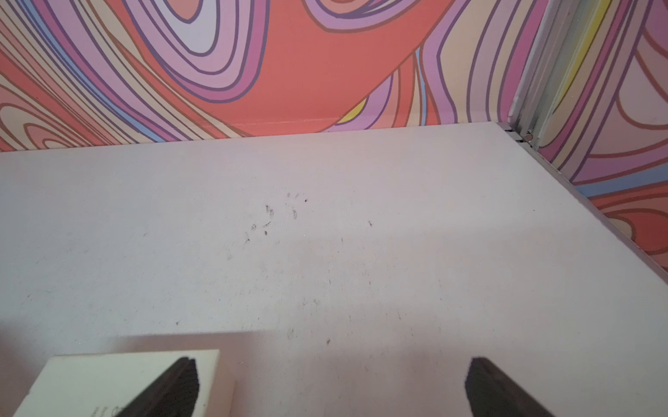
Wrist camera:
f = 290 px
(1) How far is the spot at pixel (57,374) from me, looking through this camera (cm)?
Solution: Estimated at 14.3 cm.
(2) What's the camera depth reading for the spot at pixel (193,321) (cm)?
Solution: Estimated at 20.0 cm.
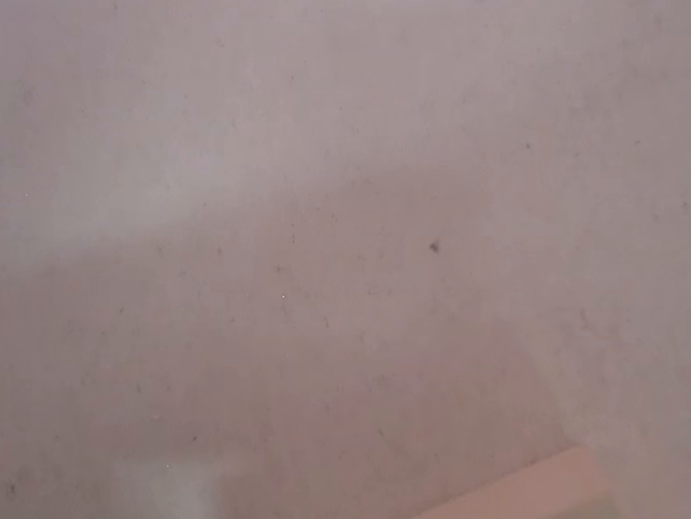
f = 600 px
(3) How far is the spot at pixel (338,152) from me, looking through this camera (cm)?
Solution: Estimated at 15.0 cm.
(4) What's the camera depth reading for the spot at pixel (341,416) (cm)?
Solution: Estimated at 14.4 cm.
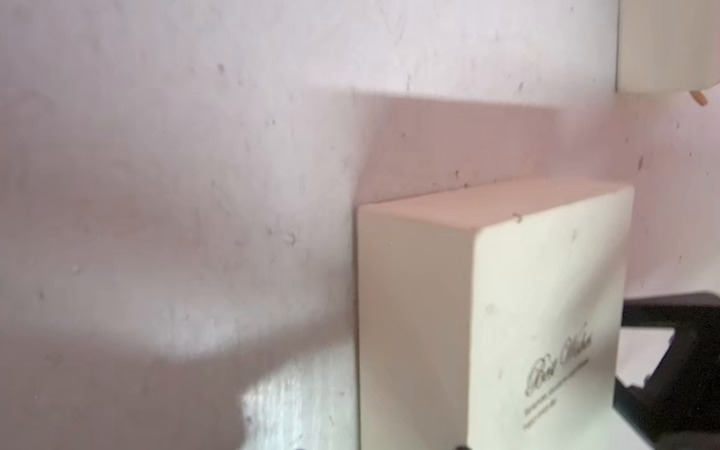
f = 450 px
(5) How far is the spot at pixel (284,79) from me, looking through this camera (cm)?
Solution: Estimated at 9.4 cm.
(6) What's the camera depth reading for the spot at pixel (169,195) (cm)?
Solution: Estimated at 8.4 cm.
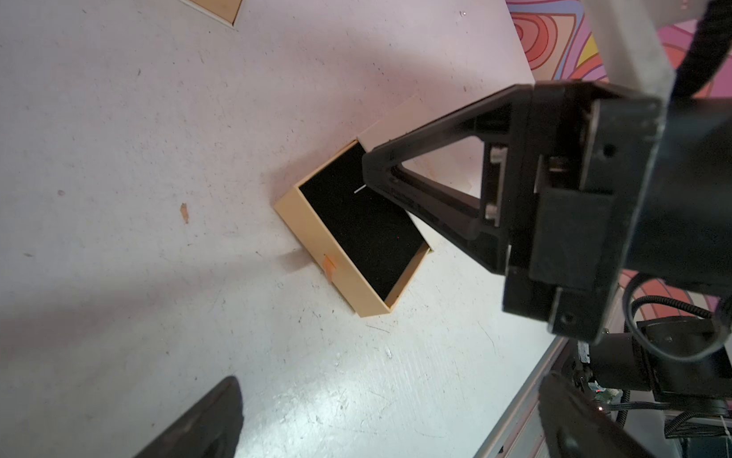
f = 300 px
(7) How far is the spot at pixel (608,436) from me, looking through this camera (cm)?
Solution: Estimated at 6.4 cm.
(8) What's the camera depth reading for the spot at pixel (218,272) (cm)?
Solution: Estimated at 15.8 cm.
